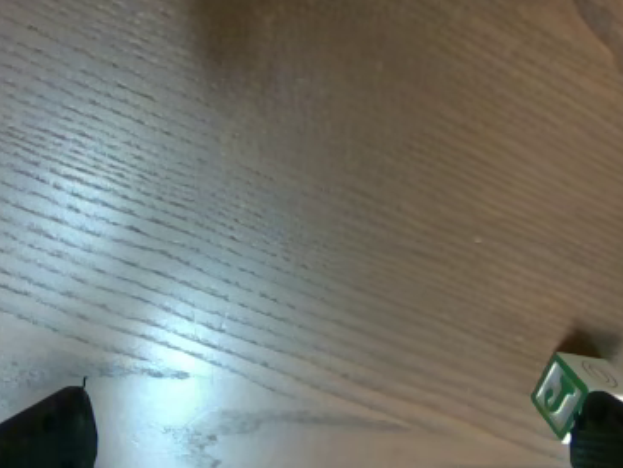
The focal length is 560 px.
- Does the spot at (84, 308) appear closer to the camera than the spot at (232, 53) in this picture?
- no
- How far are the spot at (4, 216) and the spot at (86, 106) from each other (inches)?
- 1.9 inches
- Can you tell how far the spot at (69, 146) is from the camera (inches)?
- 7.4 inches
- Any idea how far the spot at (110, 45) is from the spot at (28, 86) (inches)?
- 1.2 inches
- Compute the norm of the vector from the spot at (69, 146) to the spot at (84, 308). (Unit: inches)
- 2.5 inches
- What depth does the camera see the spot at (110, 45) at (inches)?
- 7.0 inches
